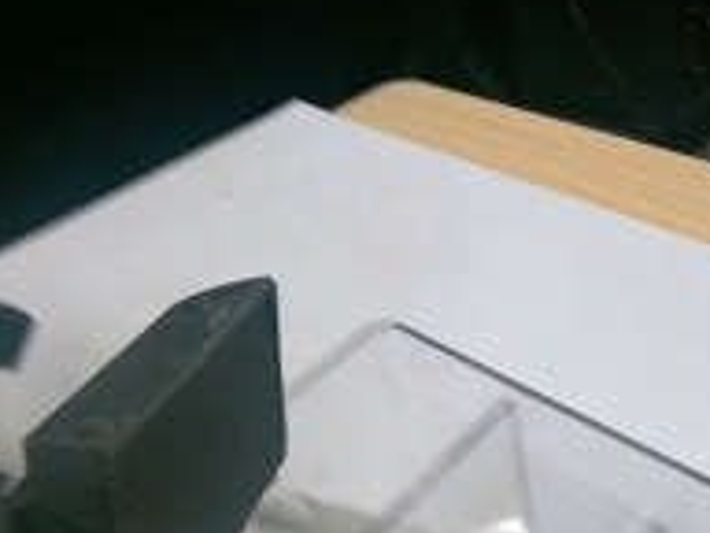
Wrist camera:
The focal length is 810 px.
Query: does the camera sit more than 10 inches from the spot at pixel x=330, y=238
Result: Yes.
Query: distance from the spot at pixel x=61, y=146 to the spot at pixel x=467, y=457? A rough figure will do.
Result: About 42 inches.
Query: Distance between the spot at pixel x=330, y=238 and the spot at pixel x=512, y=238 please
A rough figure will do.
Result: About 4 inches.
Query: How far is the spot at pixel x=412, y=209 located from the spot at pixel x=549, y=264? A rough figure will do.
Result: About 4 inches.
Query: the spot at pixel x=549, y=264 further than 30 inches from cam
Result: No.
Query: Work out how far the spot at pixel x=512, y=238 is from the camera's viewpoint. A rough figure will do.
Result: About 16 inches.
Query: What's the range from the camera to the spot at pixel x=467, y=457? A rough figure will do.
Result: About 8 inches.
